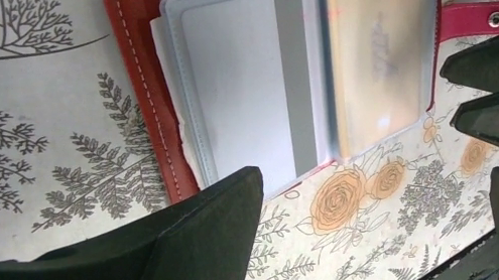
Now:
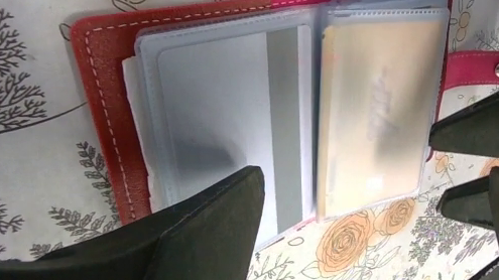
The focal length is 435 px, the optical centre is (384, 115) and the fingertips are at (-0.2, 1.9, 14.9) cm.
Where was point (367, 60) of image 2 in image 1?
[365, 9]
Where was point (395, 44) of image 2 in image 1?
out of view
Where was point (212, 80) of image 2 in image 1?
[229, 36]
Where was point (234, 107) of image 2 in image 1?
[250, 60]
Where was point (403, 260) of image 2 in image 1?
[392, 227]
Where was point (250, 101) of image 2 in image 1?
[263, 55]
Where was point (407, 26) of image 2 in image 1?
out of view
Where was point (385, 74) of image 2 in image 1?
[382, 19]
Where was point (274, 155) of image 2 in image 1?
[288, 104]
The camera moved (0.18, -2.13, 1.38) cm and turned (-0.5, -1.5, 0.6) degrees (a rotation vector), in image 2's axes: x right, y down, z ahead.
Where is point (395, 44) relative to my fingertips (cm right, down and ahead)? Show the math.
Same point in image 1: out of view, so can't triangulate
Estimated depth: about 18.0 cm
Right of the camera = (x - centre x) * depth / focal length = (395 - 384) * 18.0 / 435 = 0.5 cm
Down from the camera = (y - centre y) * depth / focal length = (44 - 115) * 18.0 / 435 = -2.9 cm
From the fingertips = (right, down, depth) - fingertips = (0.5, -2.9, 18.0) - (-0.2, 1.9, 14.9) = (0.7, -4.8, 3.1) cm
Between the fingers? no
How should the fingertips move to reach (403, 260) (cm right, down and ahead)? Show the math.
Same point in image 1: (392, 227)
Lens distortion: small
Without the rotation = (392, 227) rotated by (0.5, 1.5, -0.6) degrees = (405, 223)
Disparity in y = 223 - 260 = -37 px
Pixels from centre = 223 - 115 = 108 px
Depth = (focal length * move down - pixels from centre * move ahead) / disparity = (435 * (-2.13) - 108 * 1.38) / (-37) = (-926.55 - 149.04) / (-37) = -1075.59 / (-37) = 29.1 cm
Right of the camera = (x - centre x) * depth / focal length = (403 - 384) * 29.1 / 435 = 1.3 cm
Down from the camera = (y - centre y) * depth / focal length = (260 - 115) * 29.1 / 435 = 9.7 cm
From the fingertips = (right, down, depth) - fingertips = (1.3, 9.7, 29.1) - (-0.2, 1.9, 14.9) = (1.5, 7.8, 14.2) cm
Between the fingers? no
